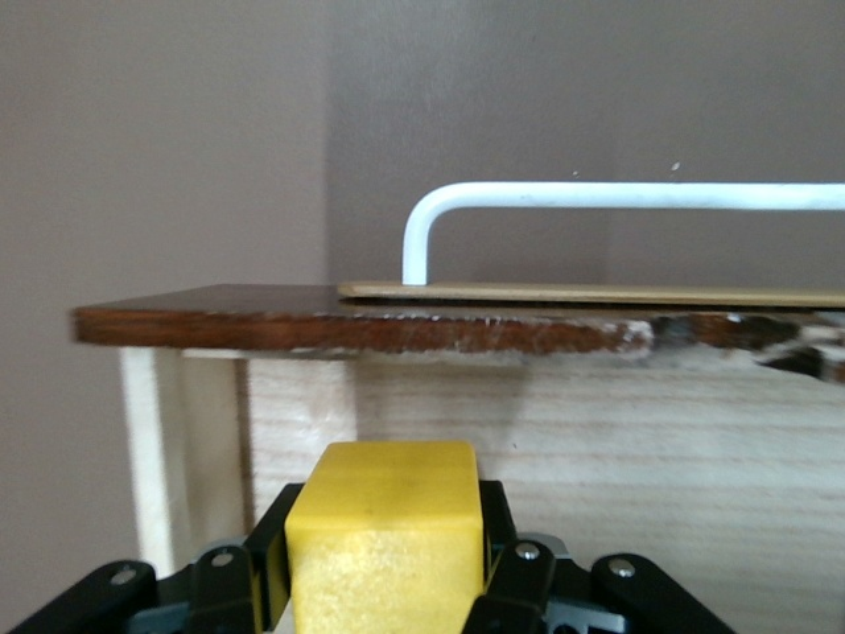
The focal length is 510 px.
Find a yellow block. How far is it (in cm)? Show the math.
Position in the image: (383, 527)
Edge pixels: (287, 537), (482, 537)
Apparent span = 482 - 287 = 195 px
True span ≈ 4.8 cm
Depth = focal length × true span / apparent span = 510 × 4.8 / 195 = 12.6 cm
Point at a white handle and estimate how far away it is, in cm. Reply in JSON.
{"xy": [741, 197], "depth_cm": 14.3}
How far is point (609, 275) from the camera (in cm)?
29.4
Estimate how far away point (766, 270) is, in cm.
28.6
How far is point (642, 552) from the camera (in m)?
0.20
